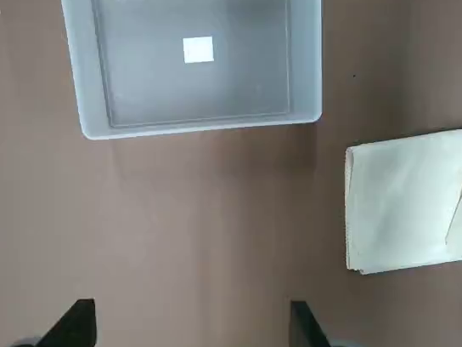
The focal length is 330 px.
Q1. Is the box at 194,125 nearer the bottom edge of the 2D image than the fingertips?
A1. No.

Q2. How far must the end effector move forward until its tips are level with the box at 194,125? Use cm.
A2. I'd say 34.8 cm.

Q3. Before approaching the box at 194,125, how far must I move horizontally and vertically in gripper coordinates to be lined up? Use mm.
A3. The gripper should go 24 mm to the left and 115 mm up.

